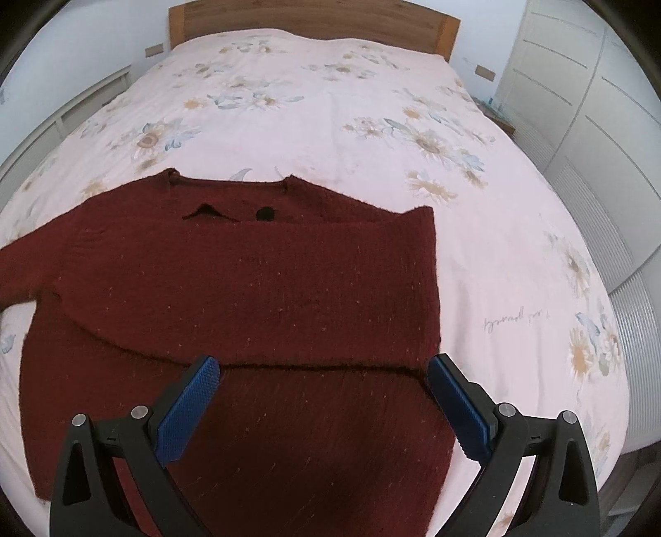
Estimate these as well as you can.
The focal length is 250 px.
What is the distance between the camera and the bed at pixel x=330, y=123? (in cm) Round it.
Approx. 42 cm
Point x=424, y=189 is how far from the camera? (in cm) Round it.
Approx. 33 cm
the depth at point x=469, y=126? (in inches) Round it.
Approx. 23 in
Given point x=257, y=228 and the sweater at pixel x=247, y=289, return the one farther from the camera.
Point x=257, y=228
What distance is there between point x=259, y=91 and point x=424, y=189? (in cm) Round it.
Approx. 53 cm
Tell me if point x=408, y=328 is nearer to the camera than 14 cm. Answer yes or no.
No
